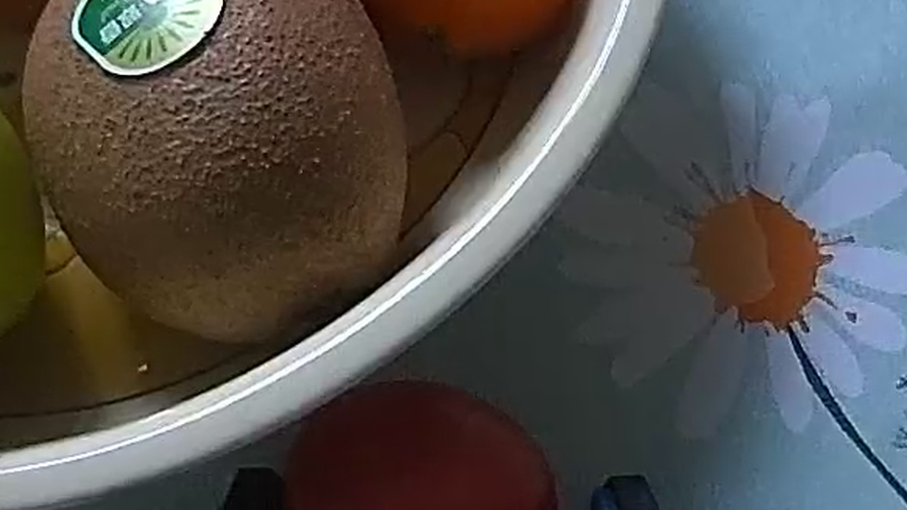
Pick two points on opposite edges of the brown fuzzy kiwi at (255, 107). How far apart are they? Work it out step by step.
Actual size ≈ 4.5 cm
Edge pixels: (55, 208), (380, 45)
Size in the image = √((380 - 55)² + (208 - 45)²) = 364 px
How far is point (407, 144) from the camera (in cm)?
13.2
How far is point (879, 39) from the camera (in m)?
0.16
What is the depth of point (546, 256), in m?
0.14
